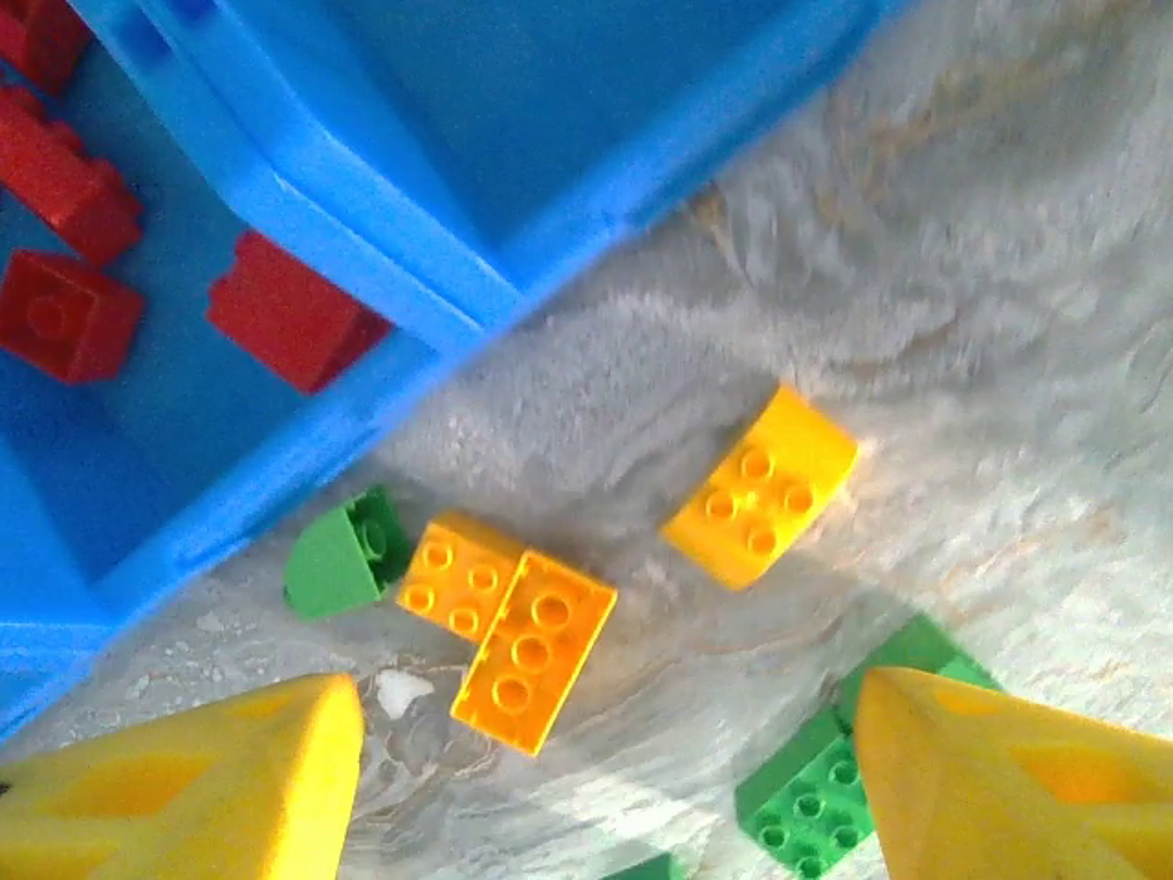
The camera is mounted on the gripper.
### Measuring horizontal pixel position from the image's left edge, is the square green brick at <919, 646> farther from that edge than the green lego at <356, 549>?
Yes

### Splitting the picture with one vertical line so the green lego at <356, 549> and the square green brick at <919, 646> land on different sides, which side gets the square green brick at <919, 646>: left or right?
Right

